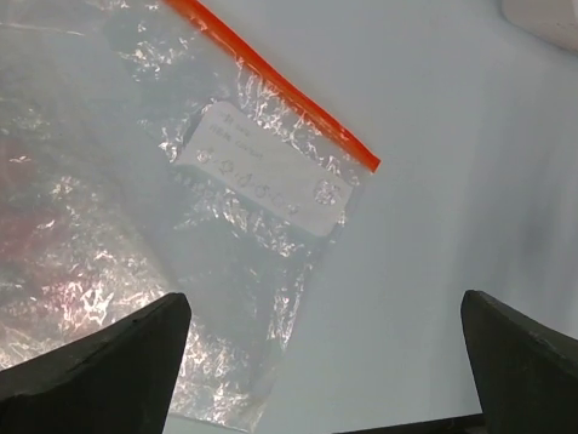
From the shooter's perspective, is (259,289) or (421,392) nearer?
(259,289)

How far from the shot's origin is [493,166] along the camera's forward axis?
50.8 cm

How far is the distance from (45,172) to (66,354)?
22.5cm

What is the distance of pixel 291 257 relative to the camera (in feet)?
1.266

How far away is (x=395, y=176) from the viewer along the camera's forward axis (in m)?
0.435

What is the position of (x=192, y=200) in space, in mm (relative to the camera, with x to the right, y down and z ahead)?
(-68, -12, 340)

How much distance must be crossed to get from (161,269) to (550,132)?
0.487 m

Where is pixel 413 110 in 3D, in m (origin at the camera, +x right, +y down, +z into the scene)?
(0.117, -0.100, 0.438)

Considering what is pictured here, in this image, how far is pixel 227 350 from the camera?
36.3 cm

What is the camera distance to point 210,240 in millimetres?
349

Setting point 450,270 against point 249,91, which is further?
point 450,270

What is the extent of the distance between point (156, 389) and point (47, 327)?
0.690 ft

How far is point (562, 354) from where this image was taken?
8.9cm

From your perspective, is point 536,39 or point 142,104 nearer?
point 142,104

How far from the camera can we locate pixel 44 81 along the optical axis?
288 millimetres

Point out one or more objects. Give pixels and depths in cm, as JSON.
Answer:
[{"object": "bag", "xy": [228, 243], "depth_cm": 35.7}]

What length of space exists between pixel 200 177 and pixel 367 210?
6.18 inches

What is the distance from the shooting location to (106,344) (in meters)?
0.102
